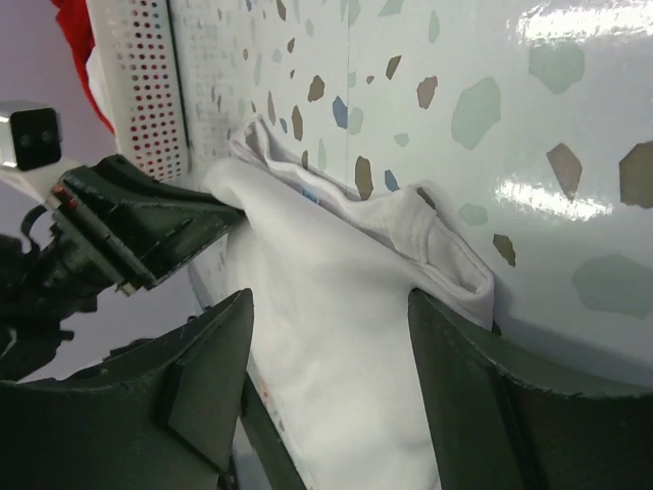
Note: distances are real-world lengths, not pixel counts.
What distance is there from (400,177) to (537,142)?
58mm

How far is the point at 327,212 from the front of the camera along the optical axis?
193 mm

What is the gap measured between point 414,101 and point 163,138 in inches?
18.31

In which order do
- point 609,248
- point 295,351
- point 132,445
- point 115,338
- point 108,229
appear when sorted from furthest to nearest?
point 115,338 > point 108,229 > point 295,351 > point 609,248 > point 132,445

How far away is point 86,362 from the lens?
0.80m

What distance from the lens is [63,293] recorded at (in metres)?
0.33

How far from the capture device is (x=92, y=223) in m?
0.29

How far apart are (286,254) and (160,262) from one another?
0.477 ft

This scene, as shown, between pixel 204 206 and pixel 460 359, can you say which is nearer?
pixel 460 359

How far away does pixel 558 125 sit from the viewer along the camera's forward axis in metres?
0.09

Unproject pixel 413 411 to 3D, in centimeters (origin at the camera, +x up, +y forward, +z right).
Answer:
(-6.5, 16.1, 3.2)

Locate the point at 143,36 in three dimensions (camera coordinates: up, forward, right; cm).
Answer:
(25.1, 46.3, -22.3)

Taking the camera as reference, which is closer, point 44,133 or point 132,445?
point 132,445

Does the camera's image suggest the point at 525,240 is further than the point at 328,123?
No

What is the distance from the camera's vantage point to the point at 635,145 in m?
0.08

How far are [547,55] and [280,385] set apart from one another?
23.6 cm

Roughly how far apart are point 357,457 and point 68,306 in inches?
11.14

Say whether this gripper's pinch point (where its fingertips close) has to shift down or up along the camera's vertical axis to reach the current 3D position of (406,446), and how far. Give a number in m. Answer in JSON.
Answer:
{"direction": "down", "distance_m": 0.064}

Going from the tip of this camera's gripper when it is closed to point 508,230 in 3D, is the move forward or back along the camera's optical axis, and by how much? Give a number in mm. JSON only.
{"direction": "back", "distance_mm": 37}

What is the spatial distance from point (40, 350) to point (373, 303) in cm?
34.0

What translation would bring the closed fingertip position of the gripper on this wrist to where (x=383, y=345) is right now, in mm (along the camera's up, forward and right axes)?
(-23, 23, 22)

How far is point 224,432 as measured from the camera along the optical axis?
4.36 inches

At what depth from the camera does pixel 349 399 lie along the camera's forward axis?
0.20m

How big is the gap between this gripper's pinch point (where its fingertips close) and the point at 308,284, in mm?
49

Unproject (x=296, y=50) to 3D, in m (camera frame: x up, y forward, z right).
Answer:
(0.104, 0.207, -0.020)

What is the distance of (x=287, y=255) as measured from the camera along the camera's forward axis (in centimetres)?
20.4

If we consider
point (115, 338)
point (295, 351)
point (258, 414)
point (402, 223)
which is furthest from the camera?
point (115, 338)
